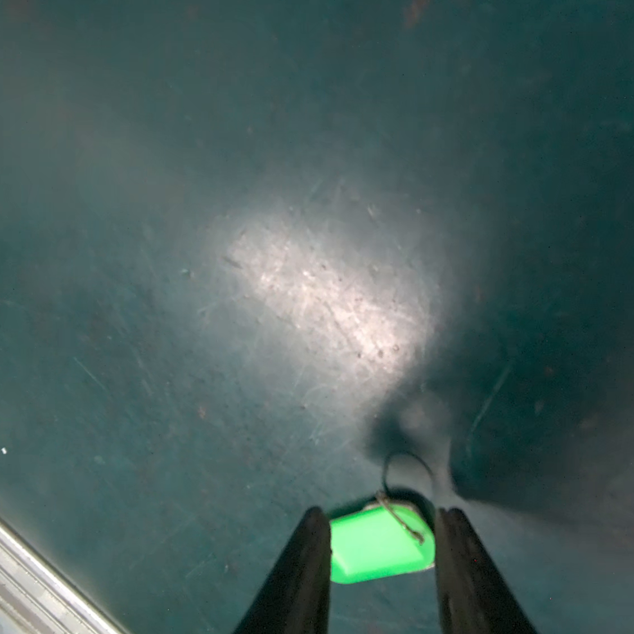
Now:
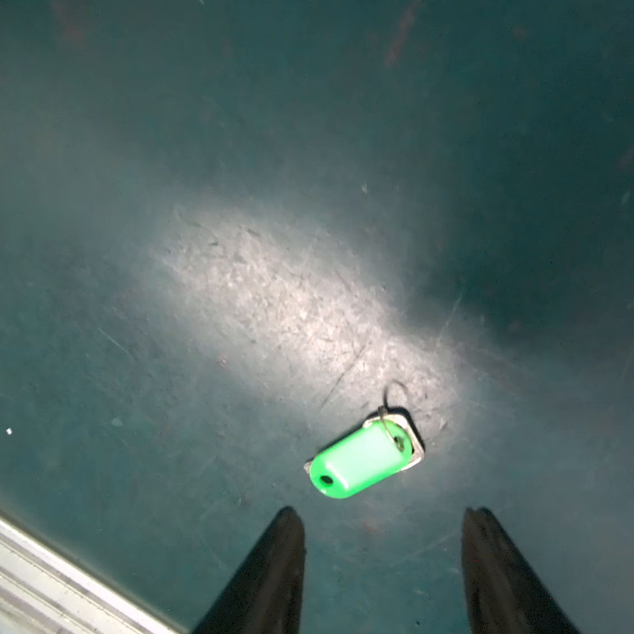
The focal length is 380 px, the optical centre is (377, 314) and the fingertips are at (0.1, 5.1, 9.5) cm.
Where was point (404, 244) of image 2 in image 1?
[426, 290]
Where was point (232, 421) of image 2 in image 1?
[215, 480]
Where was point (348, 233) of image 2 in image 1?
[350, 270]
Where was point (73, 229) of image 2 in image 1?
[44, 246]
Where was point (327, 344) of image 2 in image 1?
[323, 408]
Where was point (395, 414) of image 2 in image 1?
[408, 503]
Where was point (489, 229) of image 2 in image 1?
[556, 278]
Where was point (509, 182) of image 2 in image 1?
[591, 211]
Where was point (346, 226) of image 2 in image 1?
[348, 261]
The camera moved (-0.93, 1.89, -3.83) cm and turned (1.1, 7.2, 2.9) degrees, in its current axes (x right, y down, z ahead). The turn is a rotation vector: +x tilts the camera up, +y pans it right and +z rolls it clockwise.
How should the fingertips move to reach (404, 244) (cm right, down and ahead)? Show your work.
In image 1: (426, 290)
Lens distortion: small
Corrected for the turn = (426, 290) rotated by (-1.1, -7.2, -2.9) degrees = (377, 296)
Parallax in y = 296 - 244 = 52 px
Pixels from centre = 296 - 314 = -18 px
Depth = (focal length × move down - pixels from centre × move ahead) / parallax = (380 × 1.89 - (-18) × (-3.83)) / 52 = (718.2 - 68.94) / 52 = 649.26 / 52 = 12.5 cm
Right of the camera = (x - centre x) × depth / focal length = (404 - 377) × 12.5 / 380 = 0.9 cm
Down from the camera = (y - centre y) × depth / focal length = (244 - 314) × 12.5 / 380 = -2.3 cm
Offset = (right, down, depth) - fingertips = (0.9, -2.3, 12.5) - (0.1, 5.1, 9.5) = (0.8, -7.4, 3.0) cm
Is that point where the fingertips would close? no
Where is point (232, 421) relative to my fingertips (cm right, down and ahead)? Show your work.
In image 1: (215, 480)
Lens distortion: small
Corrected for the turn = (215, 480) rotated by (-1.1, -7.2, -2.9) degrees = (163, 510)
Parallax in y = 510 - 421 = 89 px
Pixels from centre = 510 - 314 = 196 px
Depth = (focal length × move down - pixels from centre × move ahead) / parallax = (380 × 1.89 - 196 × (-3.83)) / 89 = (718.2 - (-750.68)) / 89 = 1468.88 / 89 = 16.5 cm
Right of the camera ≈ -6.4 cm
Down from the camera ≈ 4.3 cm
Offset = (right, down, depth) - fingertips = (-6.4, 4.3, 16.5) - (0.1, 5.1, 9.5) = (-6.5, -0.8, 7.0) cm
Is that point where the fingertips would close? no
